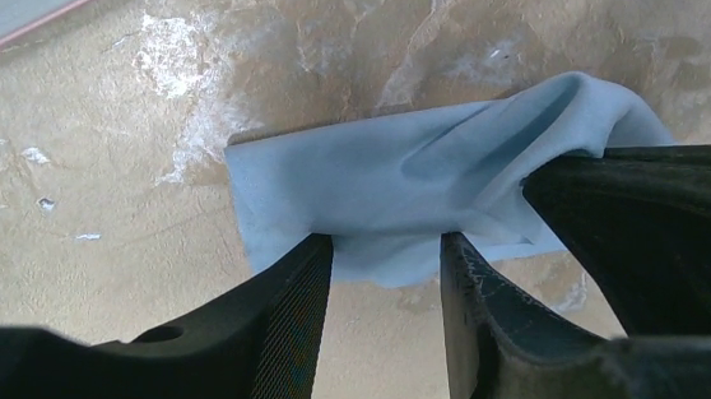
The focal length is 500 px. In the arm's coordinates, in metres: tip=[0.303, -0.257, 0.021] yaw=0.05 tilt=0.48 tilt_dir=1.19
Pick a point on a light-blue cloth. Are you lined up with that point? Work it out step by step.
Light-blue cloth: at (389, 182)
Where the gripper would land: (386, 238)
Gap right in the picture ≈ 0.002 m
Gap up in the picture ≈ 0.018 m
Picture right, in the arm's axes = (cos(yaw), sin(yaw)) = (cos(0.05), sin(0.05)) = (0.999, 0.050)
Picture up, in the arm's axes = (-sin(yaw), cos(yaw)) = (-0.050, 0.999)
Move = gap right × picture right + gap up × picture up = 0.002 × (0.999, 0.050) + 0.018 × (-0.050, 0.999) = (0.001, 0.018) m
Target = tip + move = (0.303, -0.257) + (0.001, 0.018) = (0.304, -0.239) m
Length of the move = √(0.001² + 0.018²) = 0.018 m
Lined up (within 0.02 m)? 0.018 < 0.02, so yes
